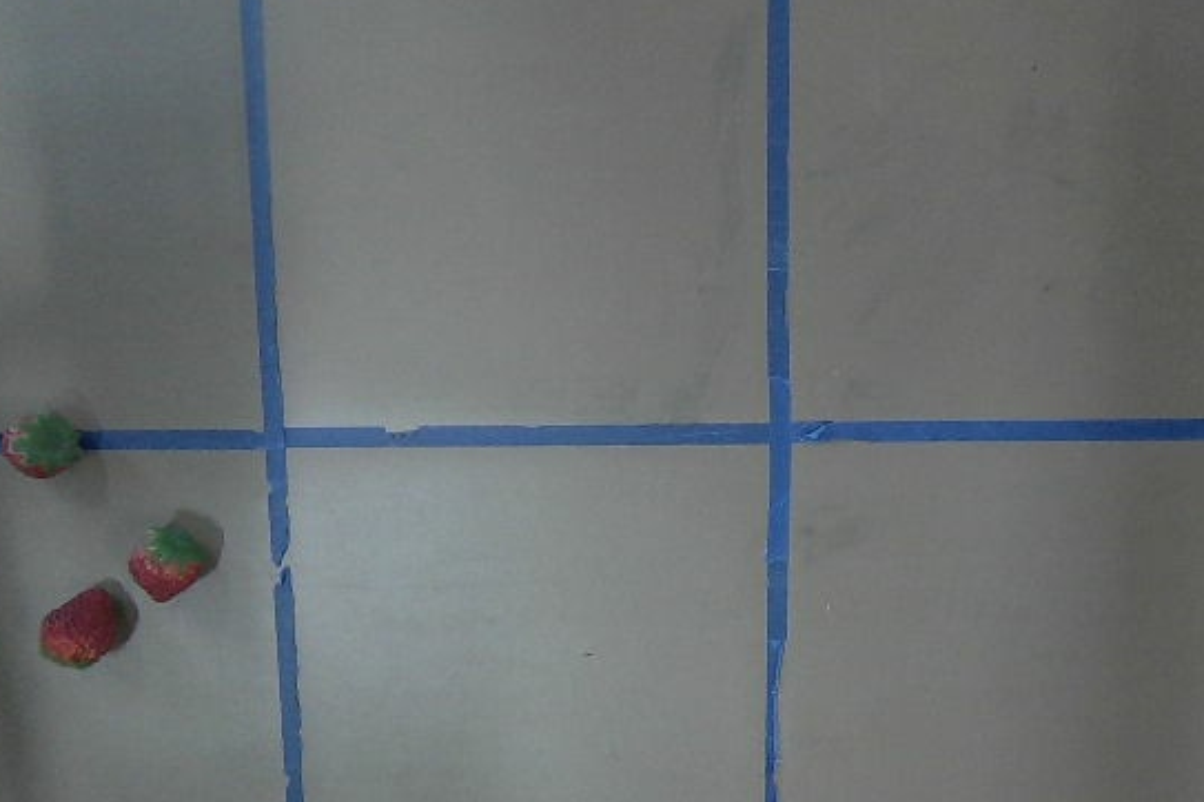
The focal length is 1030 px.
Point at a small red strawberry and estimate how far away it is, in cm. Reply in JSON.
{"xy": [171, 559], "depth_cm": 48.1}
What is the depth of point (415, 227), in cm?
48.0
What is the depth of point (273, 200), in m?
0.480
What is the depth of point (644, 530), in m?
0.497
